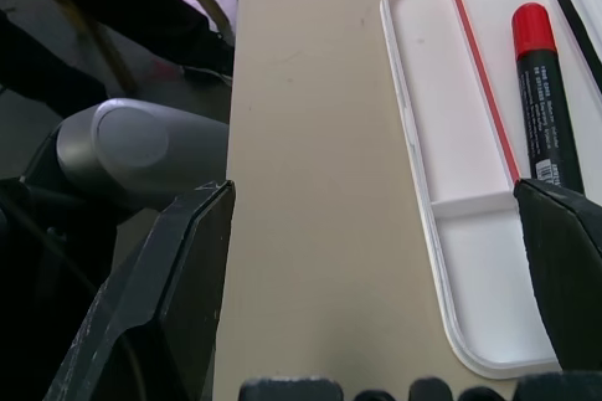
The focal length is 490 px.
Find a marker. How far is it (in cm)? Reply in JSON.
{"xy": [548, 123], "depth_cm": 19.7}
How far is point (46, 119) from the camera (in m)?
1.346
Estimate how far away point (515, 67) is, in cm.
22.6
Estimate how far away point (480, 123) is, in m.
0.213
